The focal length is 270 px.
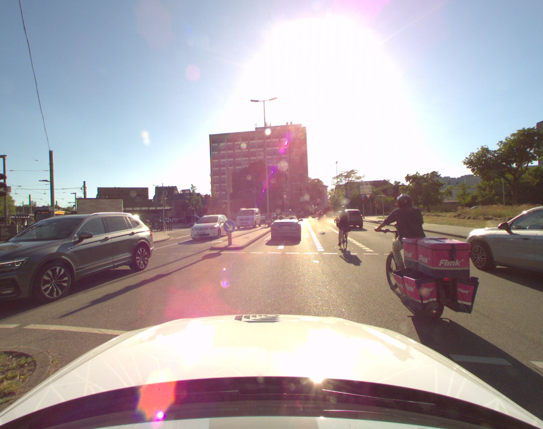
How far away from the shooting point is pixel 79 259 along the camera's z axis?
546 centimetres

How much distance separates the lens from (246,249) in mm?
11334

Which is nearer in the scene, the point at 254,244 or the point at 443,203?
the point at 254,244

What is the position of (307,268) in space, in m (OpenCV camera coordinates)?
(0.93, 1.47, 7.64)

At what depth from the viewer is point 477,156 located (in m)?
41.5

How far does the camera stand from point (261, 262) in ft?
27.6

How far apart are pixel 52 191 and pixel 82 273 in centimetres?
2060

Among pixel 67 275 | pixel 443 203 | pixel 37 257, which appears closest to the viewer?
pixel 37 257

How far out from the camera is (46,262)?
4.75 metres

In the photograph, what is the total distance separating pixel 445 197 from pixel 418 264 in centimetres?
8873

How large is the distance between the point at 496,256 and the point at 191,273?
732 cm

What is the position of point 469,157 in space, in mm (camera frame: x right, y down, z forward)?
(28889, -8346, 42499)

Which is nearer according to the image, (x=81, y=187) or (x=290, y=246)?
(x=290, y=246)

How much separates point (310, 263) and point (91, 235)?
5.76 meters

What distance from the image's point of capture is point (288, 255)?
9708mm

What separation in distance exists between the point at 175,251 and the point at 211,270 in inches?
198

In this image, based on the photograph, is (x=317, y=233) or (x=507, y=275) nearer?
(x=507, y=275)

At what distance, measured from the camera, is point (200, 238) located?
57.4 ft

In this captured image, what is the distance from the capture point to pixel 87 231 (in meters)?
5.87

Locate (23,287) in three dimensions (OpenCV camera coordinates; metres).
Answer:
(-4.32, 1.26, 4.47)

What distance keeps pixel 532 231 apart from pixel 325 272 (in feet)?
13.8

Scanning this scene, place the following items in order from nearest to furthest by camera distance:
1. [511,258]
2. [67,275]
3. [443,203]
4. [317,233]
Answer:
[67,275] < [511,258] < [317,233] < [443,203]

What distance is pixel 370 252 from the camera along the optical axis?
33.7 feet
